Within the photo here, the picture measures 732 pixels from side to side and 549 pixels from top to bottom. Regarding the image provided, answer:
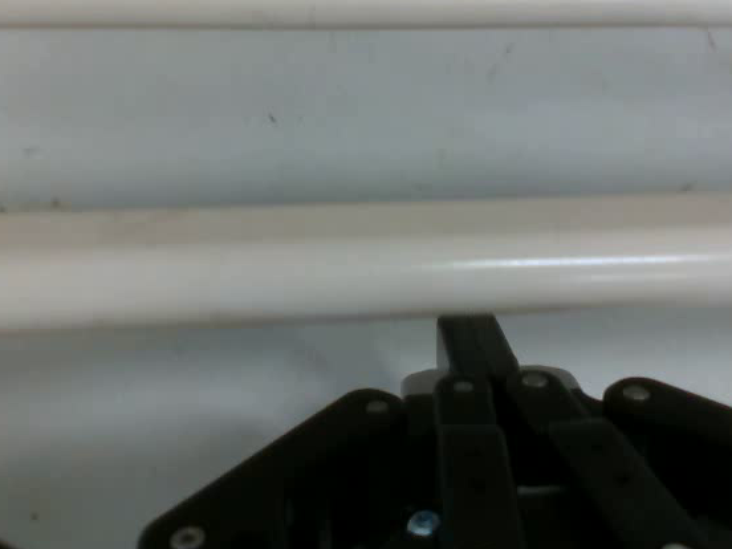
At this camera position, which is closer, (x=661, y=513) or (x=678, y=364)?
(x=661, y=513)

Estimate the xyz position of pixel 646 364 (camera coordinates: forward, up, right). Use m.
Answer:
(0.237, -0.026, 0.081)

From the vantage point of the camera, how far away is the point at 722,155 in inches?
11.23

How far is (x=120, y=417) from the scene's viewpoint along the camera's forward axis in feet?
0.71

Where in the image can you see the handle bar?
(320,272)

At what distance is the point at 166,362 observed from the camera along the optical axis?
225 mm

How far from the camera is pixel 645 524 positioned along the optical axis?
0.10 meters

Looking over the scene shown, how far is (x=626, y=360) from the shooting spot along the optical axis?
23.7 centimetres

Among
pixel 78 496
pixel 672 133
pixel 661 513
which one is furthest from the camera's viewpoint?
pixel 672 133

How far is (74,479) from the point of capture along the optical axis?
0.692ft

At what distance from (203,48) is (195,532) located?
0.21m

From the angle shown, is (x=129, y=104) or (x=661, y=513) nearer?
(x=661, y=513)

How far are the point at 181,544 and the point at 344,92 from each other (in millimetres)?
200

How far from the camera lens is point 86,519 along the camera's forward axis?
0.679ft

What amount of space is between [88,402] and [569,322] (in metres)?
0.14

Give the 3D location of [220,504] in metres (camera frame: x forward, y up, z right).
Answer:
(0.116, -0.033, -0.021)

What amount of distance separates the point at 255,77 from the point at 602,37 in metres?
0.13

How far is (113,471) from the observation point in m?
0.21
